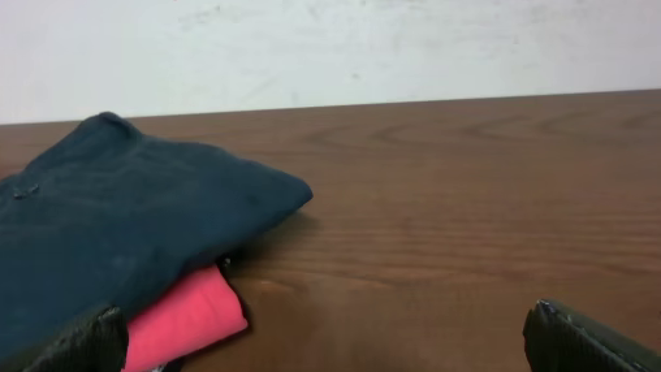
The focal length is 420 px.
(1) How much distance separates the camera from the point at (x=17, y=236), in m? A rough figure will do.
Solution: 0.23 m.
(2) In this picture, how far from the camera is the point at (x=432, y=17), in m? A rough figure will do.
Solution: 0.55 m.
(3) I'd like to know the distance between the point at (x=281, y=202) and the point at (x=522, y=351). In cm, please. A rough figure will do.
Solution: 19 cm.
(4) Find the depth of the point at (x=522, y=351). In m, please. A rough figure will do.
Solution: 0.27 m.
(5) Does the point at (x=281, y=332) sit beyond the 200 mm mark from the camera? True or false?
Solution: True.
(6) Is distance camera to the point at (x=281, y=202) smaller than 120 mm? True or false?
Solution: False.
